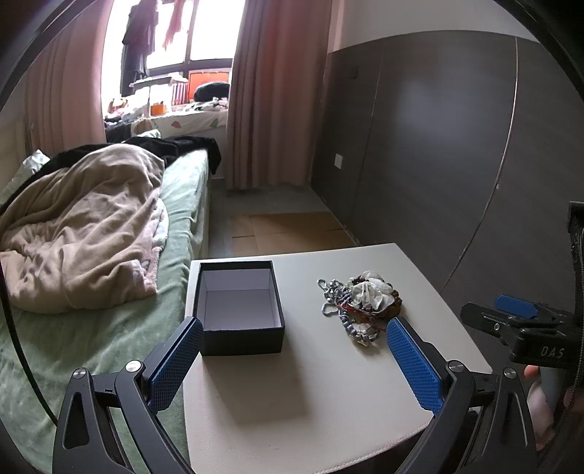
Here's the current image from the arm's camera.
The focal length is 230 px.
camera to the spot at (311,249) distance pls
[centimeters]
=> Maybe 117.0 cm.
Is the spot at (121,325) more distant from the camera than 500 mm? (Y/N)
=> N.
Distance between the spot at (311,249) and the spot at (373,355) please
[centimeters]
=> That's roughly 91.7 cm.
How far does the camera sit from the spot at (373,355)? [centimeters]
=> Somewhere near 26.6 cm.
